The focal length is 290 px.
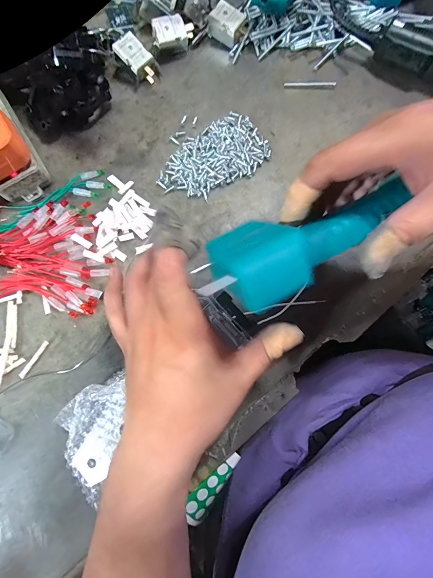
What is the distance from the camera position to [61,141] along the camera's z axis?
1.132 feet

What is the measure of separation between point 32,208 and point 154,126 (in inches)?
6.55

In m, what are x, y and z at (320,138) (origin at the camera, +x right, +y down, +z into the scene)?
(0.120, -0.174, 0.340)

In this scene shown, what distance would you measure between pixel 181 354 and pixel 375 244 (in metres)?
0.13

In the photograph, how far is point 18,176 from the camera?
0.30 m

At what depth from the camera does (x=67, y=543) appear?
0.25m

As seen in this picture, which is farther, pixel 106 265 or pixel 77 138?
pixel 77 138

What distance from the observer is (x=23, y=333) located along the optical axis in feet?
0.95

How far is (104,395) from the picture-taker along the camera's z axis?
0.832 feet

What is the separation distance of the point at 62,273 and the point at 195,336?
0.620 ft

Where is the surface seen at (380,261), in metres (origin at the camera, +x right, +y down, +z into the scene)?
(0.093, -0.015, 0.166)

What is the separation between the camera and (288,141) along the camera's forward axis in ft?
1.12

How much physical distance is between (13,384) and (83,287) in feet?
0.36

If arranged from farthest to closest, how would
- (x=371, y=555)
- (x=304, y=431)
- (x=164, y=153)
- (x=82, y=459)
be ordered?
(x=164, y=153), (x=304, y=431), (x=82, y=459), (x=371, y=555)

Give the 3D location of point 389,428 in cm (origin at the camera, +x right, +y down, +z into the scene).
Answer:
(11.6, 9.3, 19.6)

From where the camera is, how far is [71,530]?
0.25 metres

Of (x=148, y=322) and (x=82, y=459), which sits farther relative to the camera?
(x=82, y=459)

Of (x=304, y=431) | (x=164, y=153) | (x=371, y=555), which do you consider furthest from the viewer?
(x=164, y=153)

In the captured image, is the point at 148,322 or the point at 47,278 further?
the point at 47,278

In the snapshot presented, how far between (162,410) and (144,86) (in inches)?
14.81

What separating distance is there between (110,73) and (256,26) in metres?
0.19

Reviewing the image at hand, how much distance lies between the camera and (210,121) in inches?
13.65

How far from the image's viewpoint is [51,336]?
29.0 cm
